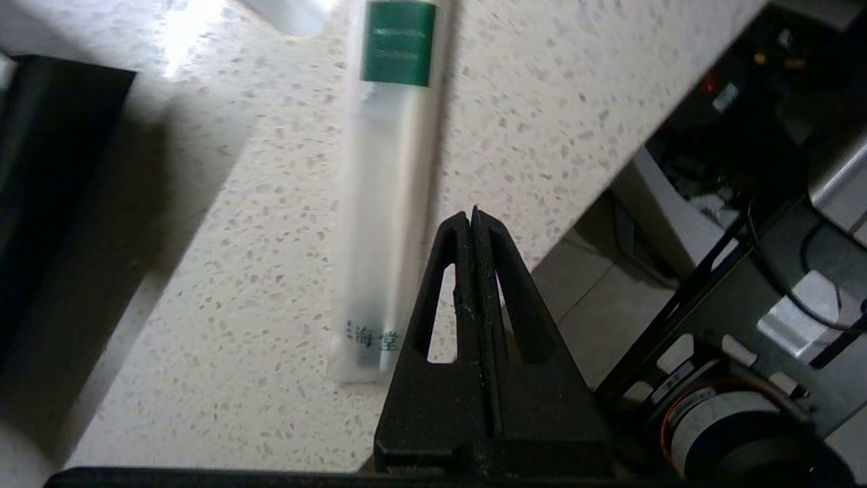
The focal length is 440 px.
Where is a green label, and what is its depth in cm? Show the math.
Pixel: (398, 28)
Edge pixels: (365, 38), (431, 44)
Span in pixels = √((431 − 365)² + (44 − 38)²) = 66 px
True span ≈ 2.5 cm
Distance = focal length × true span ÷ span in pixels = 440 × 2.5 ÷ 66 = 16.7 cm
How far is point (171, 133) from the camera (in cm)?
19.0
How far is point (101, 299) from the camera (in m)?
0.214
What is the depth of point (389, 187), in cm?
17.2
